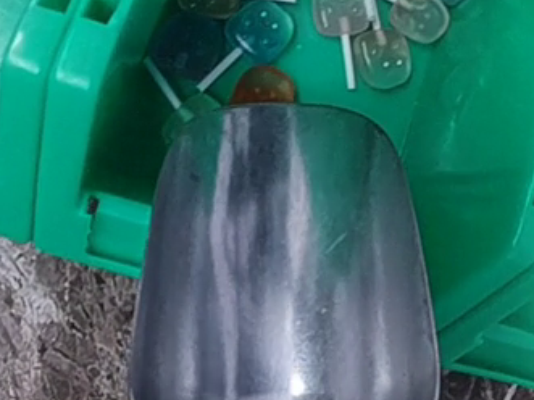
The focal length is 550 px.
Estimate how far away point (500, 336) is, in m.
0.168
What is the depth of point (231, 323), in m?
0.094
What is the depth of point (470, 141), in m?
0.157
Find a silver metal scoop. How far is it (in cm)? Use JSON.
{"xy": [284, 371], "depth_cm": 9.1}
